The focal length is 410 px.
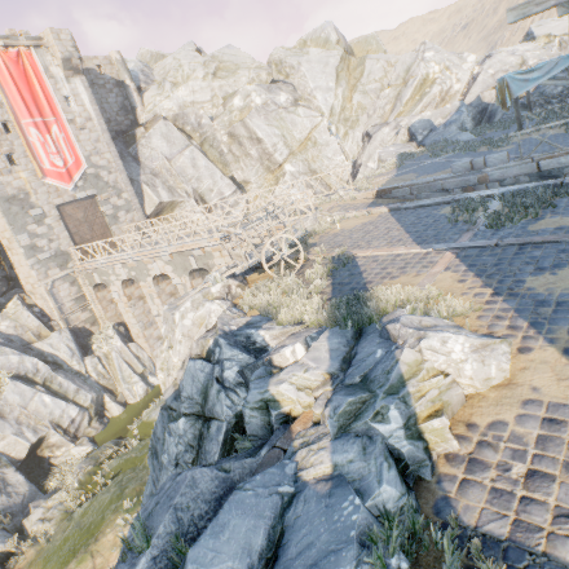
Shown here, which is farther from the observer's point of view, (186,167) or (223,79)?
(223,79)

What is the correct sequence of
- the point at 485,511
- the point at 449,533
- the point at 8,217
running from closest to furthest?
the point at 449,533
the point at 485,511
the point at 8,217

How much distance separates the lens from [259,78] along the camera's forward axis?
3785 centimetres

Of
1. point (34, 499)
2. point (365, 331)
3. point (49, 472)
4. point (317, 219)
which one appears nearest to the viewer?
point (365, 331)

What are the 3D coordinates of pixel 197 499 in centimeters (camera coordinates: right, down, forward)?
(-91, 225, 458)

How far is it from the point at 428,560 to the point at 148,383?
25486 mm

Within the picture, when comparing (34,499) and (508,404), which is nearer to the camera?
(508,404)

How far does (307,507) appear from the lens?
13.0ft

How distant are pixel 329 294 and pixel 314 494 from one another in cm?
544

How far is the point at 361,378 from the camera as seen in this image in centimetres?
546

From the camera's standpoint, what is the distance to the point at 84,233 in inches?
1114

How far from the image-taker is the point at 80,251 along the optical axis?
1030 inches

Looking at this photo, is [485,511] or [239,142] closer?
[485,511]

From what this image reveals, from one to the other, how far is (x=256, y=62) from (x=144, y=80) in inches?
424

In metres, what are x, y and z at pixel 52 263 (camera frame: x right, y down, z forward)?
(-14.36, -1.45, 26.32)

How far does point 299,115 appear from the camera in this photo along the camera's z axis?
34995mm

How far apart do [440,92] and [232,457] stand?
32764mm

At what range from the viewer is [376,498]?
3.77 meters

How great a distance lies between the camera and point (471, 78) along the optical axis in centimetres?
3157

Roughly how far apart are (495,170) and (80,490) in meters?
21.3

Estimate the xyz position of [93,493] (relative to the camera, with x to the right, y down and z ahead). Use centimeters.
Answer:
(-798, 870, 1849)

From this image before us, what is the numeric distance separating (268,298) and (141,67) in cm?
3699

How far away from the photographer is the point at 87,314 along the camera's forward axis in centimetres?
2794
